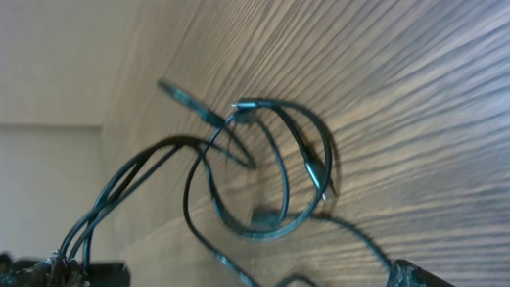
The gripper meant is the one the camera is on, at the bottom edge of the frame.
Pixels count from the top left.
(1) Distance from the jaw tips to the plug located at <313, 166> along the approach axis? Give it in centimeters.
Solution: Approximately 14.2 centimeters.
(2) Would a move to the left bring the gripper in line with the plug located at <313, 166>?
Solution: No.
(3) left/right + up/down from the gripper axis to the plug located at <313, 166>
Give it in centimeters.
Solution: Right by 5.8 centimeters and down by 3.3 centimeters.
